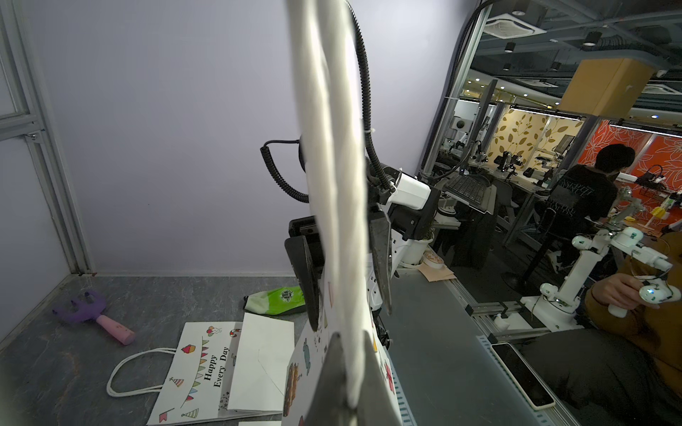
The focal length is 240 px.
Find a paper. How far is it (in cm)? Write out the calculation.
Position in the image: (441, 274)
Edge pixels: (419, 271), (454, 276)
Size in the image = sqrt((454 - 419)^2 + (276 - 271)^2) = 35 px
Physical size: about 15.9 cm
Distance = focal length * physical size / size in the image = 240 * 15.9 / 35 = 109.0 cm
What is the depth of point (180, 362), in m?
0.530
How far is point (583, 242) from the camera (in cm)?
75.3
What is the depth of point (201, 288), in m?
0.713
